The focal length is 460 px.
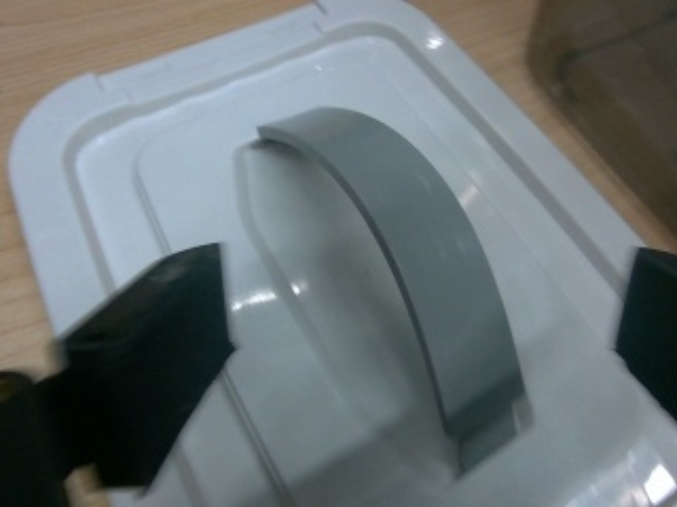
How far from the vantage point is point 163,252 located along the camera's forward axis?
156mm

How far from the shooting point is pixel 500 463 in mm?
129

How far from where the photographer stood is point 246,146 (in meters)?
0.18

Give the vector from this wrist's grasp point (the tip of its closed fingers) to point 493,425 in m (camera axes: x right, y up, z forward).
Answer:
(0.022, -0.039, 0.008)

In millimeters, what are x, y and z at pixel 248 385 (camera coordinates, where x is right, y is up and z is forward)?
(-27, -40, 142)

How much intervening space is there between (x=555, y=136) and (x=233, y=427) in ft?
0.53

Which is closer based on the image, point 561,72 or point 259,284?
point 259,284

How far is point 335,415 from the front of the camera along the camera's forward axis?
137 millimetres

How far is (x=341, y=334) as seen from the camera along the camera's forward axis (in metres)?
0.15

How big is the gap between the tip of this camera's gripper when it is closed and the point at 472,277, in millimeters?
13

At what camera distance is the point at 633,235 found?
15.5 centimetres

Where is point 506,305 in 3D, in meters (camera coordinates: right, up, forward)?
(0.056, -0.017, 0.149)

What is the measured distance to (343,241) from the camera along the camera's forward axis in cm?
16.1

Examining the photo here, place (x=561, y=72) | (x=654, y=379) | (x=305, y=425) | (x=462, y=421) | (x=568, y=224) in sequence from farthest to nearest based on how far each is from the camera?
1. (x=561, y=72)
2. (x=568, y=224)
3. (x=305, y=425)
4. (x=462, y=421)
5. (x=654, y=379)

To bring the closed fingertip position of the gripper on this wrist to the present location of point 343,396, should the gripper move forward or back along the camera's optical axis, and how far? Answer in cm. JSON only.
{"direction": "forward", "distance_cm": 2.7}

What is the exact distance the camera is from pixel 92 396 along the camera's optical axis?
65 millimetres

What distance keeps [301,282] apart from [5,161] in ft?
0.39

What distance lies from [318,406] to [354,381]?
0.01 m

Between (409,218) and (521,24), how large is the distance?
157mm

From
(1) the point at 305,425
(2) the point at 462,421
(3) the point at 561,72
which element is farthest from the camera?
(3) the point at 561,72

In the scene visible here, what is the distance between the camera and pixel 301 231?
0.16 metres

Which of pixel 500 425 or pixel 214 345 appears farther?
pixel 500 425

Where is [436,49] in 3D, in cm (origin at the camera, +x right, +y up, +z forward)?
(4.3, 8.8, 19.5)

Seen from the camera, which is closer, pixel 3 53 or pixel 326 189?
pixel 326 189

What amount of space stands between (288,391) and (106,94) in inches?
5.18

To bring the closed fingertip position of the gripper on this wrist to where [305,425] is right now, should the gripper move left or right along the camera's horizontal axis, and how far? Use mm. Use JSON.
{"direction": "left", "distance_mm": 30}

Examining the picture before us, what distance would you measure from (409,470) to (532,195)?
10.6 centimetres
